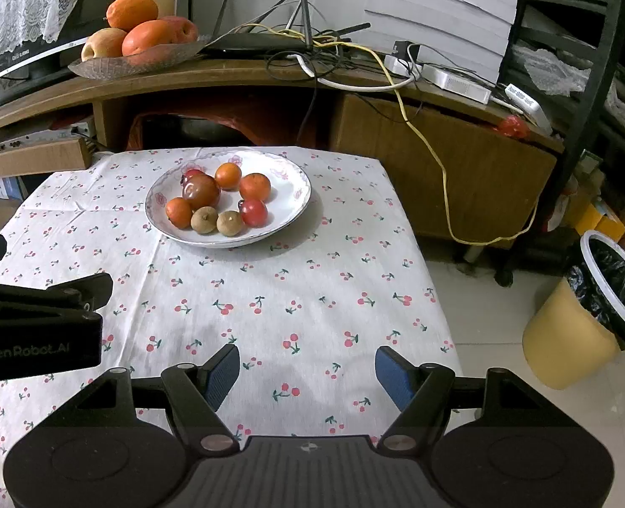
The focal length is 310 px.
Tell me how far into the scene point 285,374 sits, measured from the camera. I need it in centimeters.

approximately 21.3 centimeters

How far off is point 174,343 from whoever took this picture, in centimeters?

approximately 22.2 centimeters

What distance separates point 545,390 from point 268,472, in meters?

approximately 0.737 meters

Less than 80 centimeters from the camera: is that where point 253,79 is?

yes

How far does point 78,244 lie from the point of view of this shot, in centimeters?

approximately 28.9 centimeters

